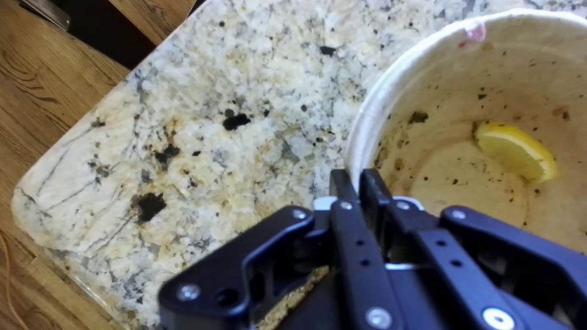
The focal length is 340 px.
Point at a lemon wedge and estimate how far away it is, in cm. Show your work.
Location: (515, 151)
Edge pixels: (475, 125), (555, 176)
Apparent span = sqrt((555 - 475)^2 + (176 - 125)^2) = 95 px
Actual span ≈ 5.8 cm
Depth = focal length * actual span / apparent span = 340 * 5.8 / 95 = 20.8 cm
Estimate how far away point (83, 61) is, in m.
1.093
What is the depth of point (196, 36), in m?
0.218
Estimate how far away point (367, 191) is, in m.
0.153
